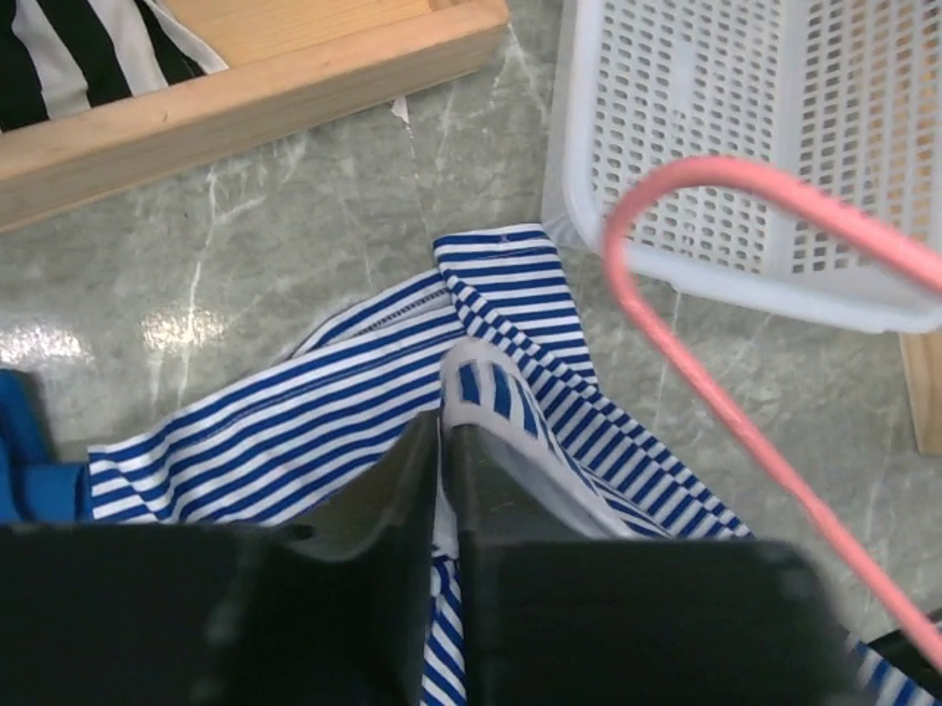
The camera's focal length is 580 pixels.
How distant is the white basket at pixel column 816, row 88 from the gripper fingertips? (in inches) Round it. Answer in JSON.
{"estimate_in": 17}
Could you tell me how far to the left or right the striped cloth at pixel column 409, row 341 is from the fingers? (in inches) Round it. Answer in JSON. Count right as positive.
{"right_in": -1}
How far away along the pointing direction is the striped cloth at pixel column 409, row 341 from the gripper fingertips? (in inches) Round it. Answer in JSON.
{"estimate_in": 5}
